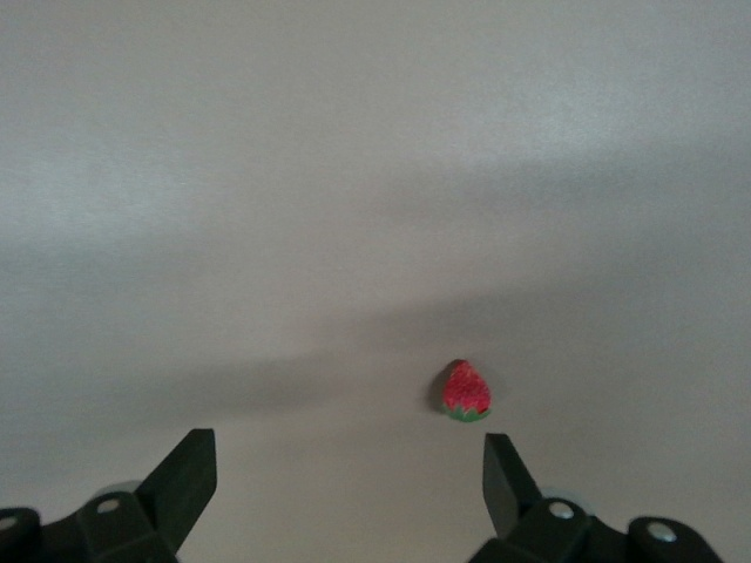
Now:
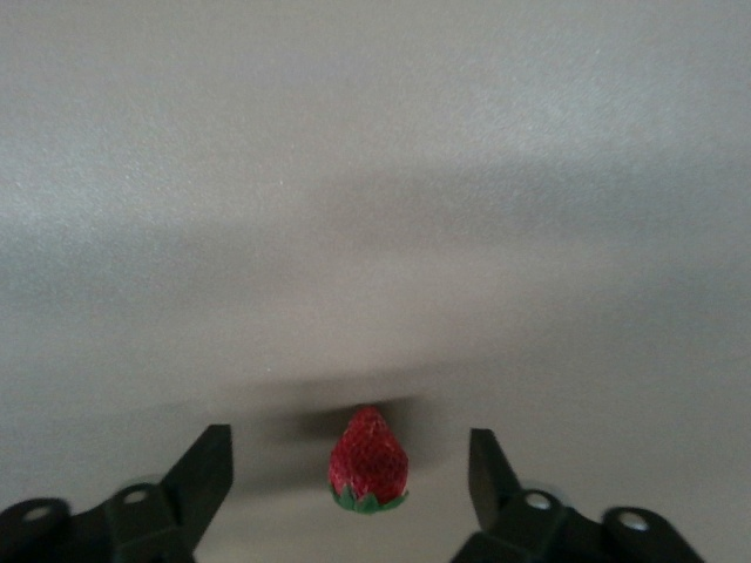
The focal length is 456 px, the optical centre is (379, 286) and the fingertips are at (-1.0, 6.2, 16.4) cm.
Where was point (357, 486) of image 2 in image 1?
[464, 405]
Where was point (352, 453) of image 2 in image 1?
[459, 386]
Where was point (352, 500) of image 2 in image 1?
[461, 413]
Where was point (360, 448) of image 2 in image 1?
[464, 383]
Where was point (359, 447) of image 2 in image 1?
[463, 383]
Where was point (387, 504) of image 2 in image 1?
[481, 415]
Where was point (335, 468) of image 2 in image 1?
[448, 394]
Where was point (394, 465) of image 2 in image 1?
[484, 393]
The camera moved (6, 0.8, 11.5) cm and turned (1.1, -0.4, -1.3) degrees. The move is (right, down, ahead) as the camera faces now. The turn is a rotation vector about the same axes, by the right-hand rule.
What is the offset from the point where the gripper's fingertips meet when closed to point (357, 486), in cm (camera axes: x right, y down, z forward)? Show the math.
Match in image 1: (464, 405)
Lens distortion: small
Without the rotation = (464, 405) rotated by (-1.1, 0.4, 1.3) degrees = (465, 417)
Shift in x = 465 - 357 = 108 px
Pixels from centre = 465 - 379 = 86 px
Depth = (focal length · move right - pixels from centre · move ahead) / shift = (456 · 6 - 86 · 11.5) / 108 = (2736 - 989) / 108 = 1747 / 108 = 16.2 cm
Right of the camera = (x - centre x) · depth / focal length = (357 - 379) · 16.2 / 456 = -0.8 cm
Down from the camera = (y - centre y) · depth / focal length = (486 - 286) · 16.2 / 456 = 7.1 cm
From the fingertips = (right, down, depth) - fingertips = (-0.8, 7.1, 16.2) - (-1.0, 6.2, 16.4) = (0.2, 0.9, -0.2) cm
If I closed now, would that point be between the fingertips? yes
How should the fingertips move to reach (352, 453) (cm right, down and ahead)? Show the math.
Match in image 1: (459, 386)
Lens distortion: small
Without the rotation = (459, 386) rotated by (-1.1, 0.4, 1.3) degrees = (460, 397)
Shift in x = 460 - 352 = 108 px
Pixels from centre = 460 - 379 = 81 px
Depth = (focal length · move right - pixels from centre · move ahead) / shift = (456 · 6 - 81 · 11.5) / 108 = (2736 - 931.5) / 108 = 1804.5 / 108 = 16.7 cm
Right of the camera = (x - centre x) · depth / focal length = (352 - 379) · 16.7 / 456 = -1.0 cm
Down from the camera = (y - centre y) · depth / focal length = (453 - 286) · 16.7 / 456 = 6.1 cm
From the fingertips = (right, down, depth) - fingertips = (-1.0, 6.1, 16.7) - (-1.0, 6.2, 16.4) = (0.0, -0.1, 0.3) cm
If I closed now, would that point be between the fingertips? yes
